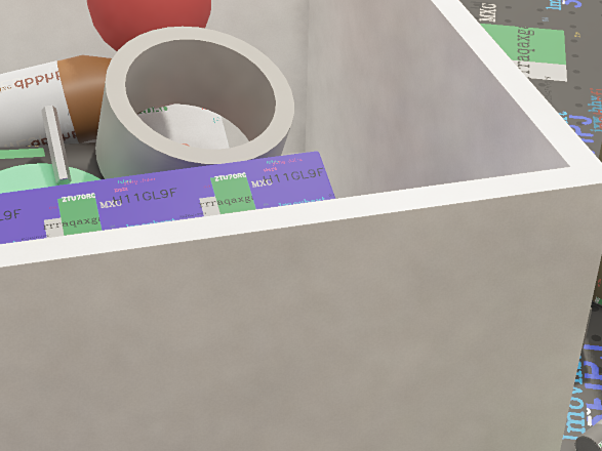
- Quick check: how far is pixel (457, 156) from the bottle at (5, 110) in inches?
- 9.6 inches
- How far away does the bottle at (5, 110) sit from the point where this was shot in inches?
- 25.4 inches
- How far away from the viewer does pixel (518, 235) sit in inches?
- 18.3 inches
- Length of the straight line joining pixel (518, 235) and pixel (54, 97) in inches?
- 11.5 inches
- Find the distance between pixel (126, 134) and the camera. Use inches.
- 22.6 inches
